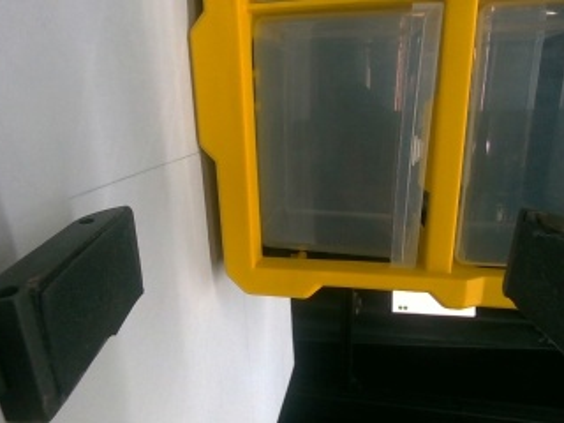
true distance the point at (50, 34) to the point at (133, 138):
4.2 centimeters
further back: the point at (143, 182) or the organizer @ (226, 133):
The organizer @ (226, 133)
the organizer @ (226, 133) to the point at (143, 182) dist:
5.0 centimeters
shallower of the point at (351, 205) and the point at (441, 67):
The point at (441, 67)
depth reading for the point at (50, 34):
9.8 centimeters
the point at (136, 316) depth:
14.0 centimeters
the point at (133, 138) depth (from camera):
13.4 centimeters
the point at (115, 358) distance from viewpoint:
13.0 centimeters
